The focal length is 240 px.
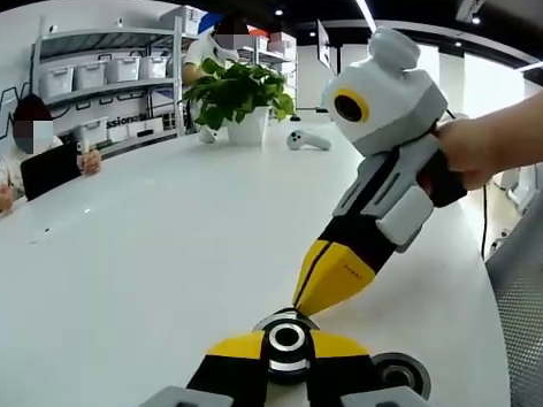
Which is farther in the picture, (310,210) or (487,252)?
(487,252)

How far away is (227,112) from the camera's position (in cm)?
72.4

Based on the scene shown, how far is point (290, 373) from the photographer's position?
0.101 metres

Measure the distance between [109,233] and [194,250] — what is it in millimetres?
144

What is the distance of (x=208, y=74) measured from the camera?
72.9 cm

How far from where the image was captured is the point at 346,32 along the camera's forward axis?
14.796ft

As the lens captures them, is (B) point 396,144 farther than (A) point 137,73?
No

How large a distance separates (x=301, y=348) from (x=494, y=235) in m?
2.493

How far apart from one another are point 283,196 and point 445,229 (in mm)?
235

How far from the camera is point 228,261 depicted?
0.218 metres

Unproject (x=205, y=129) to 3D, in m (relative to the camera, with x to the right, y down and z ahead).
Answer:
(-0.260, -0.290, 0.895)

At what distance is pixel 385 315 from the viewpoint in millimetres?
146

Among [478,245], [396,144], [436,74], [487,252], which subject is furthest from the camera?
[436,74]

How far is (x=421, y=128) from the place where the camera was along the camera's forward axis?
127mm

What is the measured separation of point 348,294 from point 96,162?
2.700 ft

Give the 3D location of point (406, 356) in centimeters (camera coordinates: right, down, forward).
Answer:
(7.0, 8.1, 9.5)

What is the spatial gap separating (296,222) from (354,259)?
0.161 metres

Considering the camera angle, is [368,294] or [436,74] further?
[436,74]

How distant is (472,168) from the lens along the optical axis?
13.7 cm

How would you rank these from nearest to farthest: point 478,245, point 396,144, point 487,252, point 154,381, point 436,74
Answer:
point 154,381 < point 396,144 < point 478,245 < point 487,252 < point 436,74

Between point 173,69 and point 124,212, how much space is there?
2427 millimetres

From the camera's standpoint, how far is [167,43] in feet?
7.402

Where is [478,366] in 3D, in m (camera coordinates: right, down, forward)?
(0.132, 0.104, 0.086)
